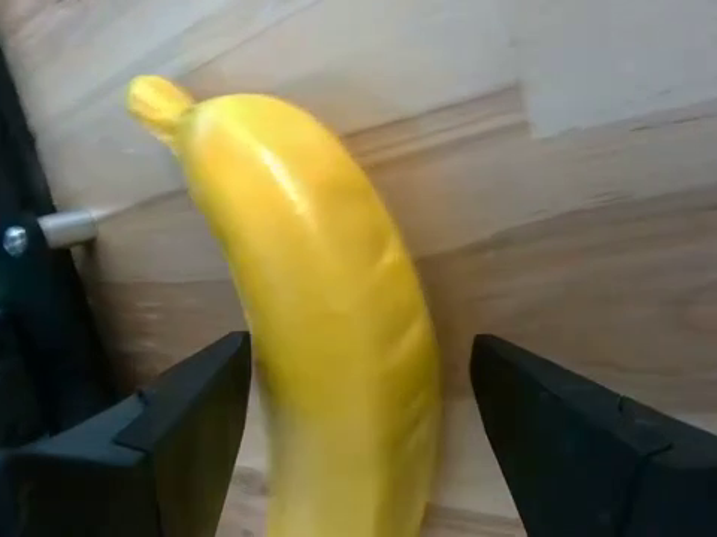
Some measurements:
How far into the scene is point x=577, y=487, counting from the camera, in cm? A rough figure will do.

7 cm

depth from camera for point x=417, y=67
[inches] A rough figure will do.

4 in

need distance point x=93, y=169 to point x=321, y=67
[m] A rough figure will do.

0.09 m

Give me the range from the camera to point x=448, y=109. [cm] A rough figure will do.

10 cm

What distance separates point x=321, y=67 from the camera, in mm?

111 mm

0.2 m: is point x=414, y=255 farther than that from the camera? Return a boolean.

false

